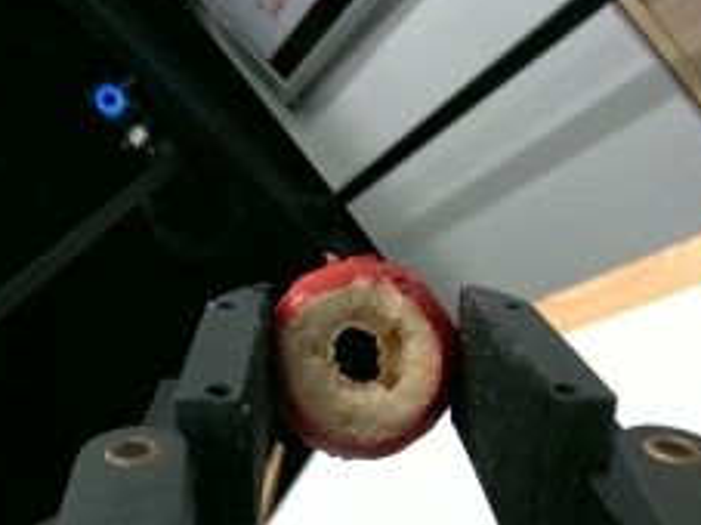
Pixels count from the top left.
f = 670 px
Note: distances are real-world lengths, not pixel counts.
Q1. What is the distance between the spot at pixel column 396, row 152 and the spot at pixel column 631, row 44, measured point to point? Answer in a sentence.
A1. The direct distance between the spot at pixel column 396, row 152 and the spot at pixel column 631, row 44 works out to 0.49 m.

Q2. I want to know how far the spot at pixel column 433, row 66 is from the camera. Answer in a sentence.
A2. Seen from the camera, the spot at pixel column 433, row 66 lies at a depth of 1.50 m.

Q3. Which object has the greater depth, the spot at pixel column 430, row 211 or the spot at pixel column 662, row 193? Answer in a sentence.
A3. From the camera's viewpoint, the farther of the spot at pixel column 430, row 211 and the spot at pixel column 662, row 193 is the spot at pixel column 430, row 211.

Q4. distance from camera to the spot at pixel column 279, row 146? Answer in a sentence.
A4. The image puts the spot at pixel column 279, row 146 at a depth of 1.54 m.

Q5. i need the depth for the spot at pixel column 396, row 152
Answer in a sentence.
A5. The spot at pixel column 396, row 152 has a depth from the camera of 1.34 m.

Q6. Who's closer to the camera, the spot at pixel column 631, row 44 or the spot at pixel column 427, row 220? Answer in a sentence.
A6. For the spot at pixel column 631, row 44 versus the spot at pixel column 427, row 220, closer to the camera is the spot at pixel column 631, row 44.

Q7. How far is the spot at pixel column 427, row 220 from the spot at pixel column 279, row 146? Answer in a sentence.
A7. The distance from the spot at pixel column 427, row 220 to the spot at pixel column 279, row 146 is 0.43 m.

